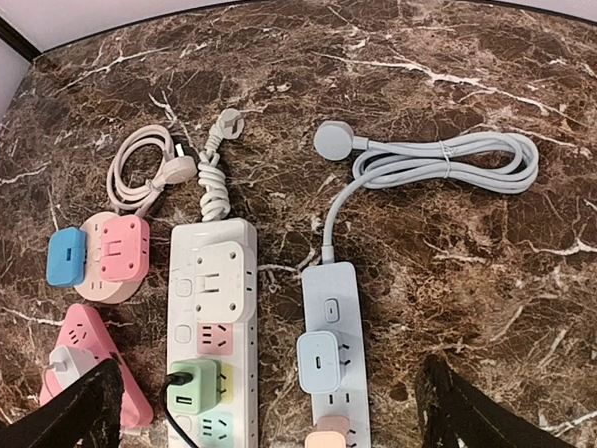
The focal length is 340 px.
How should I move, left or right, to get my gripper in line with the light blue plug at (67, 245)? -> Left
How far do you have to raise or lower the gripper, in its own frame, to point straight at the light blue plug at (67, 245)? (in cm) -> Down 9.6 cm
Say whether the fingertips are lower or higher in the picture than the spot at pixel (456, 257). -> Lower
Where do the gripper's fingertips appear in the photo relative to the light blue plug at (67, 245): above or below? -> Below
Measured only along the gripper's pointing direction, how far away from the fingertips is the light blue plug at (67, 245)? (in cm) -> Approximately 22.4 cm
